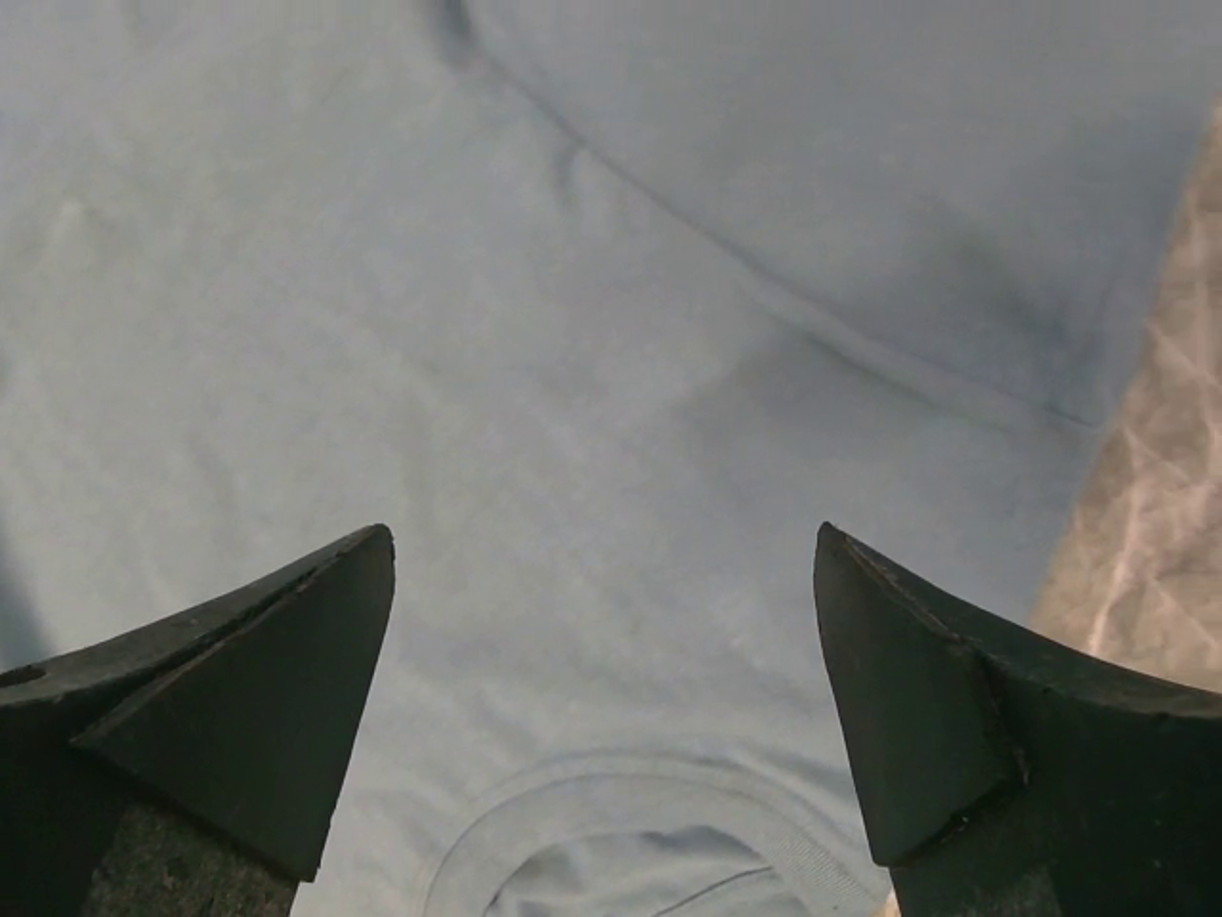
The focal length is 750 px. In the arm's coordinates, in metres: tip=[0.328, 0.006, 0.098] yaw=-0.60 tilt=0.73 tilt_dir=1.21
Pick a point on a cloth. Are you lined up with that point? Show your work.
Cloth: at (333, 281)
Where the gripper would land, going straight down: (670, 466)
Offset right in the picture ≈ -0.111 m
Offset up in the picture ≈ 0.057 m
Picture right, in the arm's axes = (cos(yaw), sin(yaw)) = (cos(-0.60), sin(-0.60)) = (0.825, -0.565)
Picture up, in the arm's axes = (-sin(yaw), cos(yaw)) = (0.565, 0.825)
Move = offset right × picture right + offset up × picture up = -0.111 × (0.825, -0.565) + 0.057 × (0.565, 0.825) = (-0.059, 0.110) m
Target = tip + move = (0.328, 0.006) + (-0.059, 0.110) = (0.269, 0.116) m
Distance to move = √((-0.059)² + 0.110²) = 0.125 m
Lined up (within 0.02 m)? 0.125 ≥ 0.02, so no
